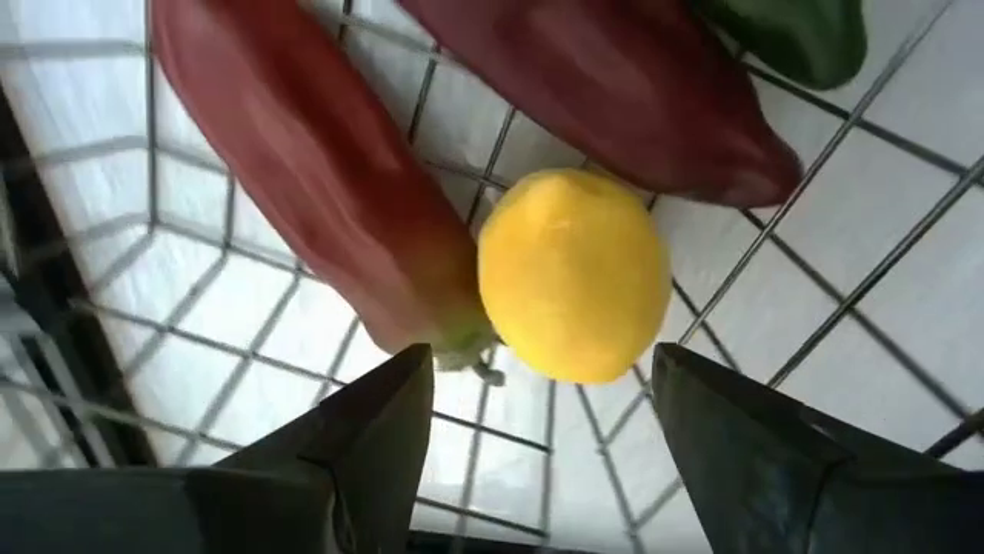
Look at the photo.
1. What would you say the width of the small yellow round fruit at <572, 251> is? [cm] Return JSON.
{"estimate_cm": 5.2}
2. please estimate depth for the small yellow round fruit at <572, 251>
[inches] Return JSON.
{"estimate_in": 4.9}
